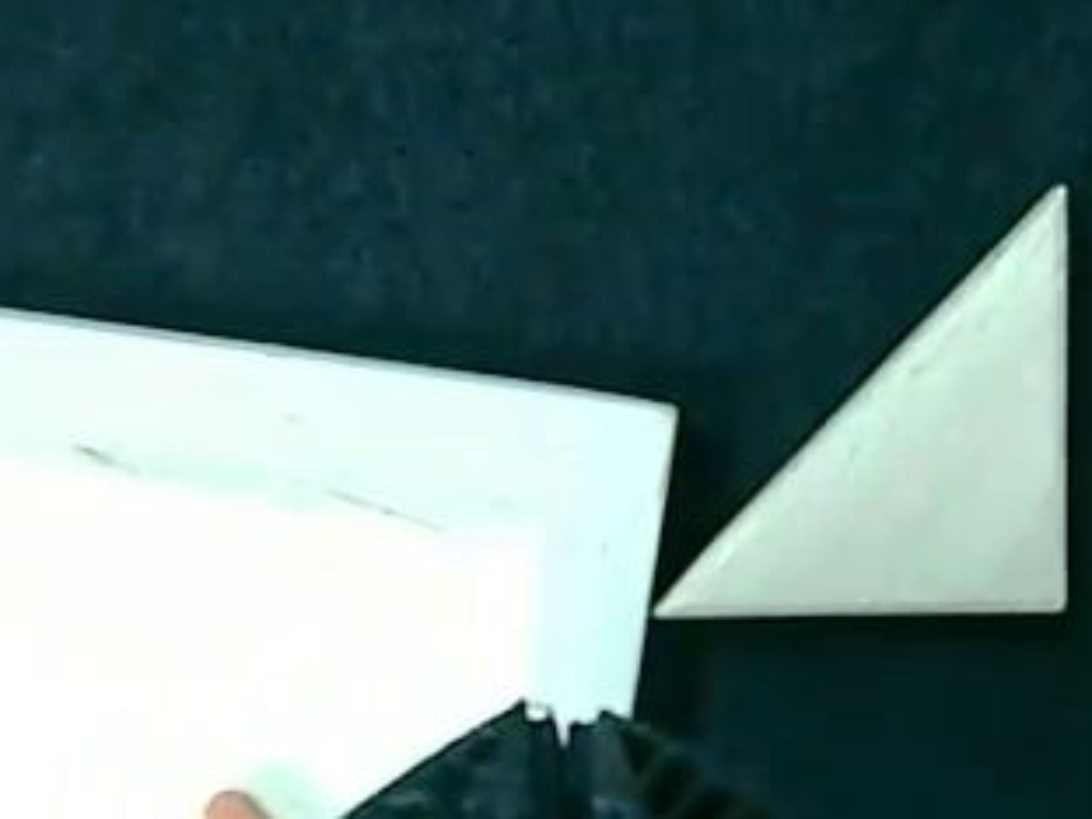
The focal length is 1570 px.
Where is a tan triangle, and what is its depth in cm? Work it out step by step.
Pixel: (918, 509)
Opposite edges: (854, 397), (1065, 601)
Size in the image = √((1065 − 854)² + (601 − 397)²) = 293 px
Actual size ≈ 2.6 cm
Depth = focal length × actual size / size in the image = 1570 × 2.6 / 293 = 13.9 cm
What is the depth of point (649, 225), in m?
0.136
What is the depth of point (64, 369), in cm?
13.7
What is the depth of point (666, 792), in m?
0.123
